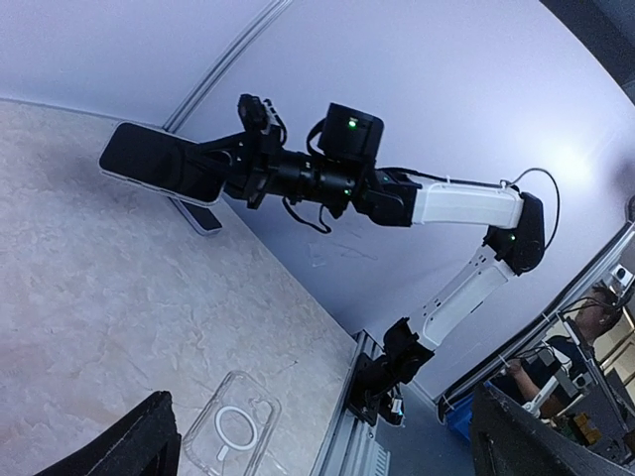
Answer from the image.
Q: What's the left-right, up-down, front-back correction to get the jaws on the phone at 142,156, in cm? Roughly is fine.
A: 20 to the left; 1 up; 30 forward
